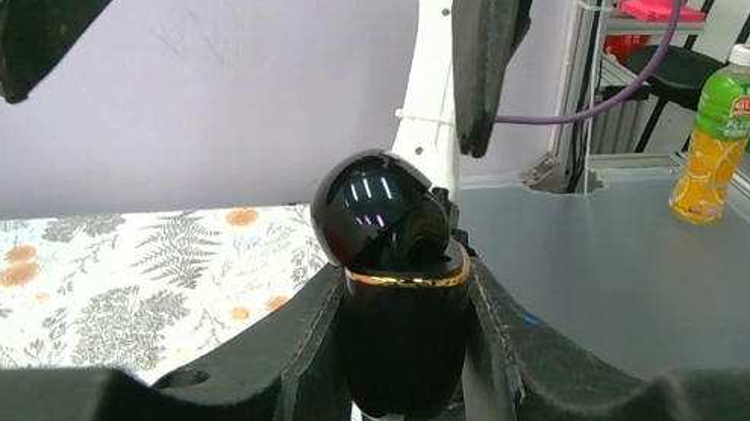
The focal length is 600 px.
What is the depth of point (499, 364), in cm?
8.2
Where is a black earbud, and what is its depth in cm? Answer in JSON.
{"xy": [381, 223], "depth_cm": 10.9}
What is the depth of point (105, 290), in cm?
60.3
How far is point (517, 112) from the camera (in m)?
0.792
